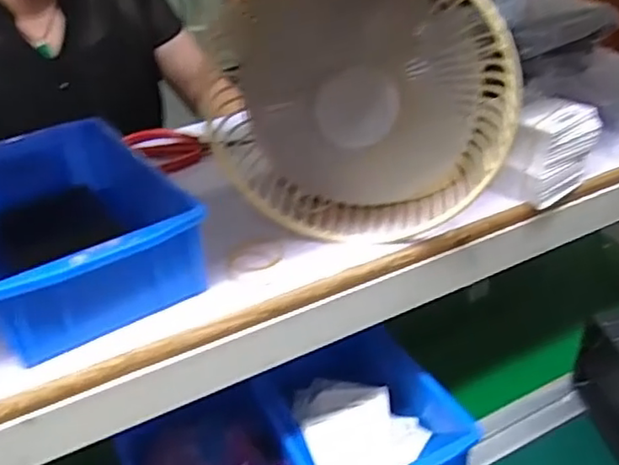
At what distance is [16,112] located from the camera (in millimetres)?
941

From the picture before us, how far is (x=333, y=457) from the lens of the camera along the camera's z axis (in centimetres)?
50.0

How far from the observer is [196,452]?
0.577 meters

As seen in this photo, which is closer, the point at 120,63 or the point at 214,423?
the point at 214,423

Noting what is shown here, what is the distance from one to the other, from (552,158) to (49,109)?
752mm

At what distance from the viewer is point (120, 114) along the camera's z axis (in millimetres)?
1017

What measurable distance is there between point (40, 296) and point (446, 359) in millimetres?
799

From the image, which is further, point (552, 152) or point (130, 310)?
point (552, 152)

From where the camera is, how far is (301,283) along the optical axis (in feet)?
1.399

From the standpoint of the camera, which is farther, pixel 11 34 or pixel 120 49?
pixel 120 49

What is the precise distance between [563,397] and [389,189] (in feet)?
1.009

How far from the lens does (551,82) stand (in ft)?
2.065

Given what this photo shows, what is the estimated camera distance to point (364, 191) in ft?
1.593

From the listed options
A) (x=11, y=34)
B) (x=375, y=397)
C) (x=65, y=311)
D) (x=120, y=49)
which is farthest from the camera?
(x=120, y=49)

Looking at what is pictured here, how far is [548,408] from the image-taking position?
0.620 m

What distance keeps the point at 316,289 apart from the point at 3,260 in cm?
24.4

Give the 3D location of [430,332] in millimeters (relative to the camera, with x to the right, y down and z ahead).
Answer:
(198, 163, 1045)

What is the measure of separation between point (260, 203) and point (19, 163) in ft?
0.631

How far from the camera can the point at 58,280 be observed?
1.142ft

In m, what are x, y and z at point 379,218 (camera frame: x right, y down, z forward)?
(0.052, -0.010, 0.476)

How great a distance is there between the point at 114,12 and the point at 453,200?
2.438ft

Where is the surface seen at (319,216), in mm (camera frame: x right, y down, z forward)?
(8, -12, 476)

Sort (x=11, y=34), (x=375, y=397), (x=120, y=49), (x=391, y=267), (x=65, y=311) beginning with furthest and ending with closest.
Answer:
(x=120, y=49), (x=11, y=34), (x=375, y=397), (x=391, y=267), (x=65, y=311)
